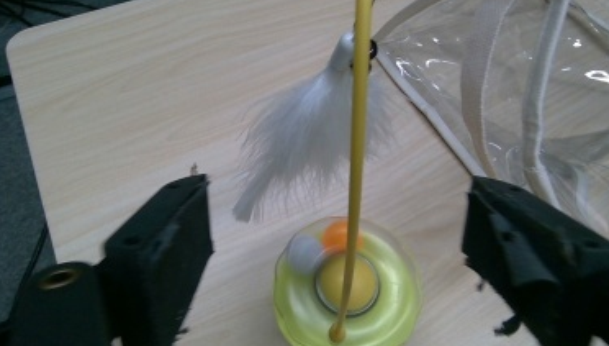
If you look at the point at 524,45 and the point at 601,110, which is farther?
the point at 524,45

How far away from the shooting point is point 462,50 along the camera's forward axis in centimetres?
37.0

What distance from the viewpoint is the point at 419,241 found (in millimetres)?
273

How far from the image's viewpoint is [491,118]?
327 millimetres

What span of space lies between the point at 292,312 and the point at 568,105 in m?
0.336

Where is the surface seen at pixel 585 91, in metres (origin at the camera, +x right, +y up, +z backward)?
(0.283, 0.083, -0.355)

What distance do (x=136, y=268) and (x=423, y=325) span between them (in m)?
0.233

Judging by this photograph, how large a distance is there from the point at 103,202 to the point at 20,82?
0.502 ft

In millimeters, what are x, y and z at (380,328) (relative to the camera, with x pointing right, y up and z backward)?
(42, -85, -192)

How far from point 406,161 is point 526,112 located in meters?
0.135

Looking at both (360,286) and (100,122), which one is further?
(100,122)

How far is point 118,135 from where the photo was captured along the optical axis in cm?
30.1

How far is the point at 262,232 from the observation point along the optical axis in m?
0.270

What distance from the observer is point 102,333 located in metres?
0.052

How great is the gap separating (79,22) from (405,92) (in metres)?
0.331

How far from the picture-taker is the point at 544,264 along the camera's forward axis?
0.069 metres

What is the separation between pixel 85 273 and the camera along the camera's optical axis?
0.214ft

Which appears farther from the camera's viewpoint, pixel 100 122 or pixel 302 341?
pixel 100 122

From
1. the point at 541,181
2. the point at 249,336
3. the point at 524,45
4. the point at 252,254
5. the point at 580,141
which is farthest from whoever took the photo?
the point at 524,45

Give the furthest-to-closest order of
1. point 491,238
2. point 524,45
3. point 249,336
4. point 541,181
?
point 524,45, point 249,336, point 541,181, point 491,238

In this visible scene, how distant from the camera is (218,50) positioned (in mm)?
351

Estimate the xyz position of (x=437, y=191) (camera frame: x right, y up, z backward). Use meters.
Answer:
(0.111, -0.015, -0.294)
